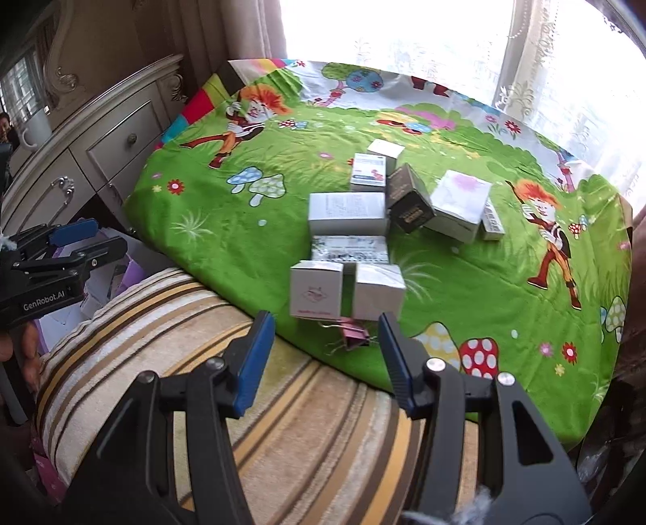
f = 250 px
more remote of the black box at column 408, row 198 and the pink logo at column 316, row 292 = black box
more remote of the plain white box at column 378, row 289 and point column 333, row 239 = point column 333, row 239
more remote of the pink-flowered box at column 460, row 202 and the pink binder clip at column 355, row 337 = pink-flowered box
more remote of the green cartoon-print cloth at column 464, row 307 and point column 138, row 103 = point column 138, row 103
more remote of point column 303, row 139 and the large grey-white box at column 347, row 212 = point column 303, row 139
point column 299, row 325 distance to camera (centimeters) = 22.1
